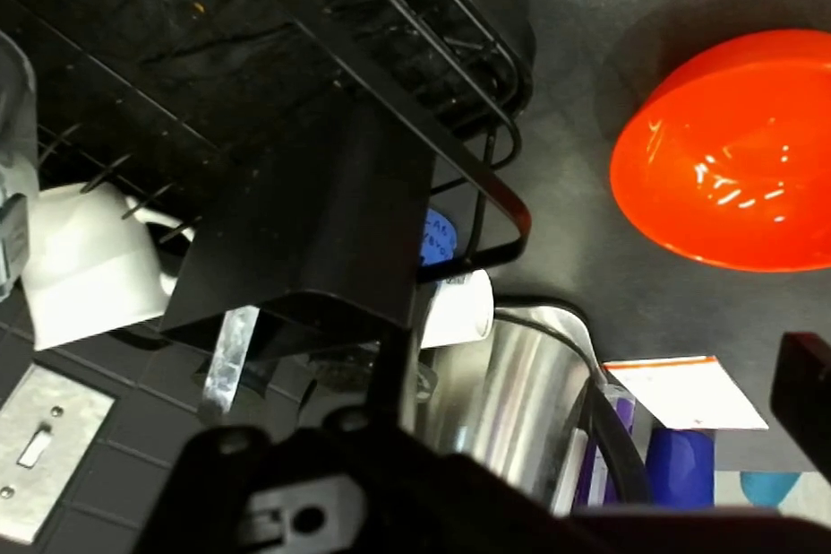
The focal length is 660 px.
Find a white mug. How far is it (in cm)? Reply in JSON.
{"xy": [94, 259], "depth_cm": 41.0}
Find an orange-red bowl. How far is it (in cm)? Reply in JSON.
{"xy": [783, 151], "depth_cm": 33.3}
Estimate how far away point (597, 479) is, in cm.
59.0
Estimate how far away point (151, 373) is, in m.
0.540
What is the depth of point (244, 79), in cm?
35.5
